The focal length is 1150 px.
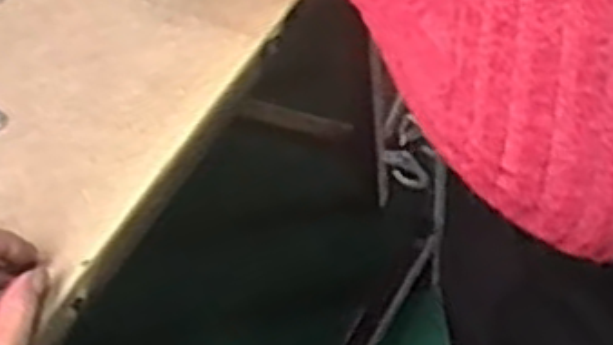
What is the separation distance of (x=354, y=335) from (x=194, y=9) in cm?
77.7

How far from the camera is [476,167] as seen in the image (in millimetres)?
413

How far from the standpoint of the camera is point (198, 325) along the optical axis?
1434mm

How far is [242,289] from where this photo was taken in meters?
1.456

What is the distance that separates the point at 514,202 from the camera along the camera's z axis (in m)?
0.413

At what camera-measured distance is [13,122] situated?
690 millimetres

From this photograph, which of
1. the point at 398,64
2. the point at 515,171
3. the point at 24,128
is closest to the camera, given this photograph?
the point at 515,171

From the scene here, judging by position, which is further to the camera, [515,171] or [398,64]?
[398,64]

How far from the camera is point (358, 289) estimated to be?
1.475m

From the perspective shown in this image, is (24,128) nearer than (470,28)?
No

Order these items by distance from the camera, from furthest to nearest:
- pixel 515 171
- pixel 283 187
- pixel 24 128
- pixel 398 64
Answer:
pixel 283 187, pixel 24 128, pixel 398 64, pixel 515 171

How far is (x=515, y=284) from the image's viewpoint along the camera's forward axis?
0.649 meters

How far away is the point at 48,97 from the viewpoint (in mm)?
699

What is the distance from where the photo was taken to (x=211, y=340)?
56.24 inches

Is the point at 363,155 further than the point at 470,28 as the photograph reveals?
Yes

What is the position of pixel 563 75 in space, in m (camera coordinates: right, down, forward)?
(0.084, -0.032, 0.370)

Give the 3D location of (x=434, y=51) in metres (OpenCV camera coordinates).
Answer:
(0.050, -0.047, 0.446)

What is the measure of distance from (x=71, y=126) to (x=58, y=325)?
12.2 centimetres

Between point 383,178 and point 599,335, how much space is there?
0.843 metres

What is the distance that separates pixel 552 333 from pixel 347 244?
0.806 m

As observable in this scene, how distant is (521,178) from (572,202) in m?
0.020

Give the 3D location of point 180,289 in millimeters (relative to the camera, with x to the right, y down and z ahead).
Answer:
(-155, 145, 1441)

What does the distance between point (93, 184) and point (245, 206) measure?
80.7cm
